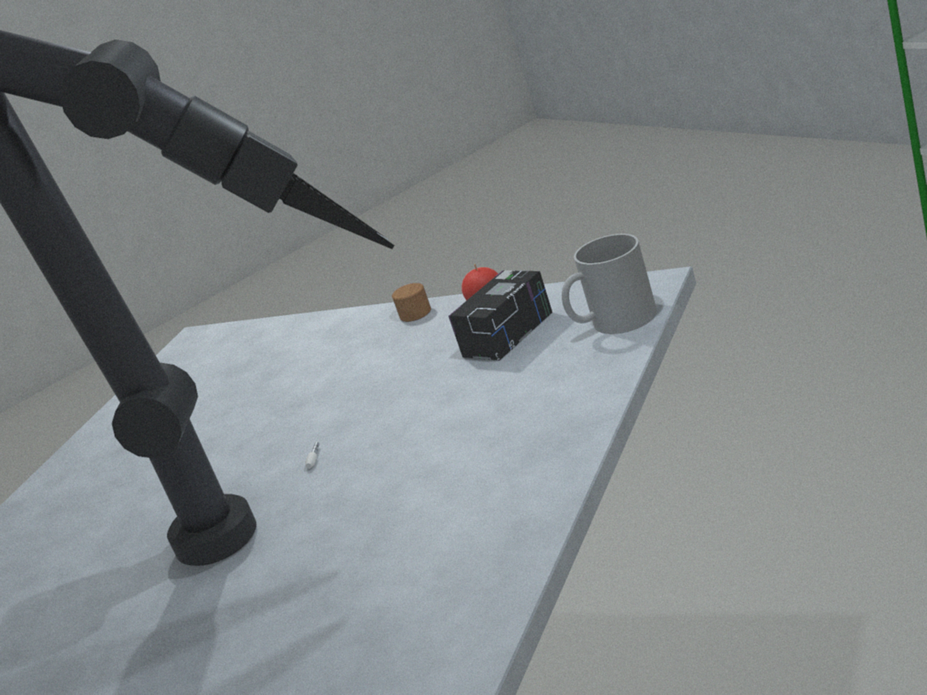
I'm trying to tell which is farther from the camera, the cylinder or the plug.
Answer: I'd go with the cylinder.
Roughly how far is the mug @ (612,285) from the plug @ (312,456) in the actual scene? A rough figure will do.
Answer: Looks like 0.4 meters.
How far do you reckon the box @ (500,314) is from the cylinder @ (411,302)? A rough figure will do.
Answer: Approximately 0.2 meters.
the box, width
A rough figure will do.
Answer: Best guess: 0.1 meters.
